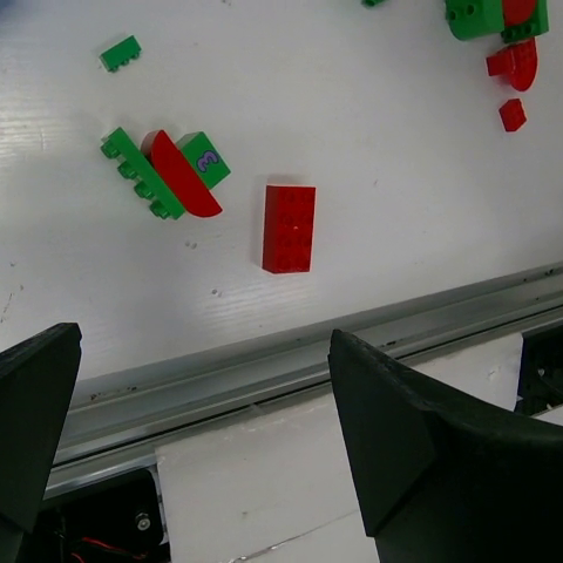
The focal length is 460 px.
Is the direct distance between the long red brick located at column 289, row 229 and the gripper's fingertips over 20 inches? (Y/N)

N.

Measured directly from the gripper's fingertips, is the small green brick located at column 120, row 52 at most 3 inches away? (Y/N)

N.

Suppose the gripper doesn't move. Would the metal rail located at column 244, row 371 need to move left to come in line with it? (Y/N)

Y.

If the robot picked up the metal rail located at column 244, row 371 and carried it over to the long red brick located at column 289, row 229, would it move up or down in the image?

Up.

